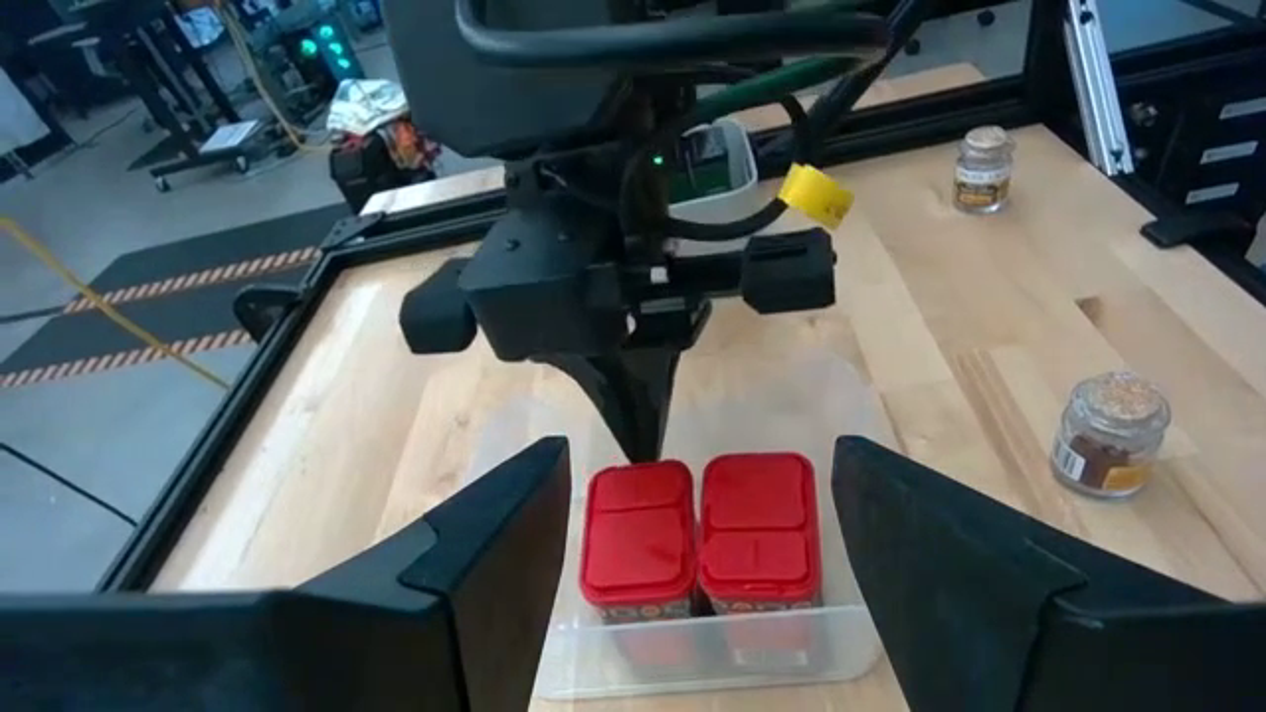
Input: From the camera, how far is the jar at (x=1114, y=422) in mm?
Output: Approx. 292 millimetres.
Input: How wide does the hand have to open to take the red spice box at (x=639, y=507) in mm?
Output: Approx. 45 millimetres.
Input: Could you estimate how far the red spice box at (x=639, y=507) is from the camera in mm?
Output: Approx. 275 millimetres.
